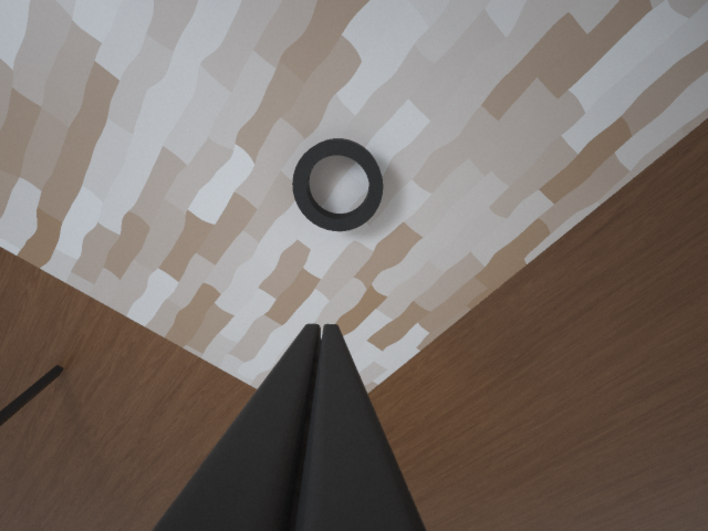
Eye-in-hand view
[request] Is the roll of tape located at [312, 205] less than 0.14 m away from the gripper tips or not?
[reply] No.
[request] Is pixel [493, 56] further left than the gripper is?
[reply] No.
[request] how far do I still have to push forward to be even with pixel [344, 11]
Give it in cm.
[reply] Approx. 30.3 cm.
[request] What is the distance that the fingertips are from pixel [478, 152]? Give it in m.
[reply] Approx. 0.344 m.
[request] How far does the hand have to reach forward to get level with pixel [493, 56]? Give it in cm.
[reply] Approx. 29.9 cm.
